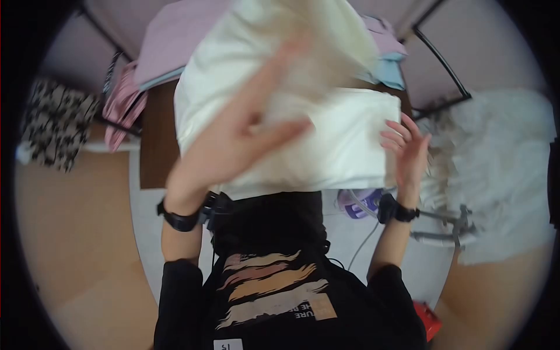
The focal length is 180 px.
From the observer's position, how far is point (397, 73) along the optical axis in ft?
1.234

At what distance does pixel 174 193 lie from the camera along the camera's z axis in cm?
14.9

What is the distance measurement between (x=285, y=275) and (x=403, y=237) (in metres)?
0.281

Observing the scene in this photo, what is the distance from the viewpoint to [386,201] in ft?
1.148

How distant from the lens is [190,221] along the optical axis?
0.192 metres

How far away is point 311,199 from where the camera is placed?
58.0 centimetres

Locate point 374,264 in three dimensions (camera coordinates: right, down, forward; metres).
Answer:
(0.220, 0.212, 0.394)

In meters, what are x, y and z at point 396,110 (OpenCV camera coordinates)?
(0.277, -0.190, 0.377)

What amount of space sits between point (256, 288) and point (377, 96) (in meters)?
0.482

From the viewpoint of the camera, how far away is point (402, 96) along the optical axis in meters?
0.400

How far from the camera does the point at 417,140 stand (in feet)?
0.939

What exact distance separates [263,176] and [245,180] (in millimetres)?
43

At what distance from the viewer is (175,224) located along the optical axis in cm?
18.4

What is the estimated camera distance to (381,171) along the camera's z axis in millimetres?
403

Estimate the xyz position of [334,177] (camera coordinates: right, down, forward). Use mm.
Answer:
(102, -13, 394)
